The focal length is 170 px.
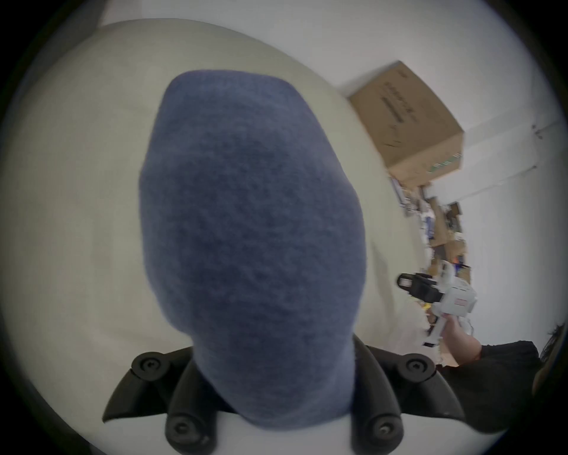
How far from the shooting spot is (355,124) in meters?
0.645

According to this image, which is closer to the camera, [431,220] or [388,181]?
[388,181]

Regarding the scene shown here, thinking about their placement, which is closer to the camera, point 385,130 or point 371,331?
point 371,331

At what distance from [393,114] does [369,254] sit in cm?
85.3

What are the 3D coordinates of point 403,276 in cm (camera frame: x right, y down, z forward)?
(27.6, 11.2, 31.5)

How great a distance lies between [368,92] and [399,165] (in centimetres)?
54.4

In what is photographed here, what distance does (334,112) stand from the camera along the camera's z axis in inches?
20.41

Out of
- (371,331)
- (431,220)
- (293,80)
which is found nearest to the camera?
(371,331)

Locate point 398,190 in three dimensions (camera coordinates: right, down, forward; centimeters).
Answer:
(60.1, -19.7, 73.6)

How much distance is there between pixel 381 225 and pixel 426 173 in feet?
2.515

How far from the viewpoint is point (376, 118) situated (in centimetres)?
74.3

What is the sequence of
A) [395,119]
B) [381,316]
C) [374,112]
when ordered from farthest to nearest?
[374,112] > [395,119] > [381,316]

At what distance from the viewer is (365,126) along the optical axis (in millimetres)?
802

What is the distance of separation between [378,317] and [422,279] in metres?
0.136

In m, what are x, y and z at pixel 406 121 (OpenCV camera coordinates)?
(0.633, -0.555, 0.605)

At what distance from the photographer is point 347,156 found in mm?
425

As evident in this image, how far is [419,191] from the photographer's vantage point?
127.7 centimetres

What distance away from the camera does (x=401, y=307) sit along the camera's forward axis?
0.429 metres

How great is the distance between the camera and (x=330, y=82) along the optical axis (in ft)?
2.442

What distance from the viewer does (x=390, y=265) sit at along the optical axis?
0.418 meters

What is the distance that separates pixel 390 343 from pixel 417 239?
22.55 inches

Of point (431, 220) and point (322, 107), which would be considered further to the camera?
point (431, 220)

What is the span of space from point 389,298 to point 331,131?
497 mm
